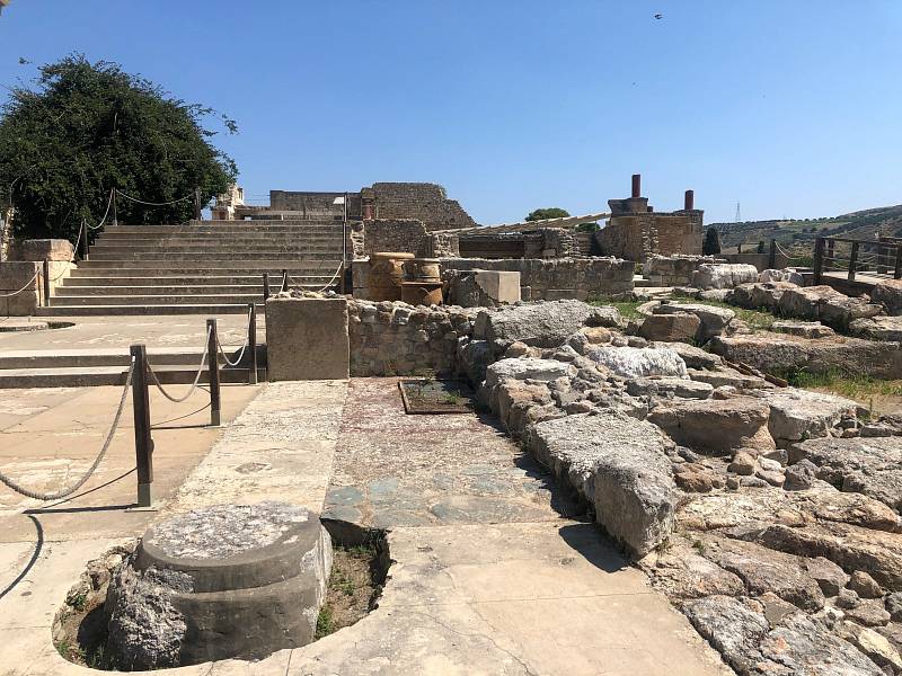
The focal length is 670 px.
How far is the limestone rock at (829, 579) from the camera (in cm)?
313.7
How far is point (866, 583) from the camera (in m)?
3.090
